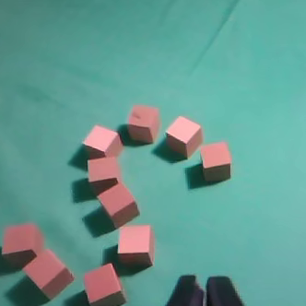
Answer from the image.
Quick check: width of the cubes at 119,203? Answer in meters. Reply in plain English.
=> Around 0.033 m, I'd say.
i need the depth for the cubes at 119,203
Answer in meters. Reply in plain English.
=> Its depth is about 0.472 m.
